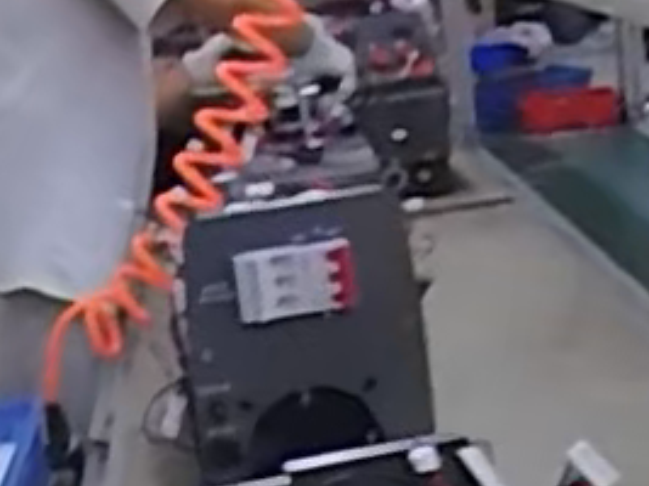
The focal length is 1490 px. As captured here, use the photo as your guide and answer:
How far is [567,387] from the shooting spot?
1.476m

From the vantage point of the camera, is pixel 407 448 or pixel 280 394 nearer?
pixel 407 448

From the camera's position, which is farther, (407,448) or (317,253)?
(317,253)

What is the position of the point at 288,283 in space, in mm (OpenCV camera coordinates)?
(-29, 32, 1190)

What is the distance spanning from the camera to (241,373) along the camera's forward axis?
1209 mm

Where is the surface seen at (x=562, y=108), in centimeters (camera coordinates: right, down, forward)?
(44.1, -24.9, 274.7)

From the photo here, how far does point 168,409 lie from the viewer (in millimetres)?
1261

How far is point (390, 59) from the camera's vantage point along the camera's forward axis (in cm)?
233.6

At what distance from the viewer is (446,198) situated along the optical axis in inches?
90.74

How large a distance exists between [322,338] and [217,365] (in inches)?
3.47

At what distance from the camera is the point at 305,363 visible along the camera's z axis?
1.209 metres

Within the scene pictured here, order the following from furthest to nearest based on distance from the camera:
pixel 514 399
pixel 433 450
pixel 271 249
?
pixel 514 399 → pixel 271 249 → pixel 433 450

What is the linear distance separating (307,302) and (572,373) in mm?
412

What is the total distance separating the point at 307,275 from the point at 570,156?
1473 millimetres

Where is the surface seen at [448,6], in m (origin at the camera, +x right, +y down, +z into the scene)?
(0.233, -0.445, 2.796)

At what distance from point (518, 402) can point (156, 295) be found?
373 mm

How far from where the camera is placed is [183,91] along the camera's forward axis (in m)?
2.225

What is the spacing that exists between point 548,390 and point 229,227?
0.446 metres

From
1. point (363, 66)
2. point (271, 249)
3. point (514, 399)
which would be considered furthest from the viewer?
point (363, 66)

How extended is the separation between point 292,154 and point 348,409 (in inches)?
29.93

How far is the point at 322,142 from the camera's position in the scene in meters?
2.038

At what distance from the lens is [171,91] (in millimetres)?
2258

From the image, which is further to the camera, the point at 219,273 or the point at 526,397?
the point at 526,397
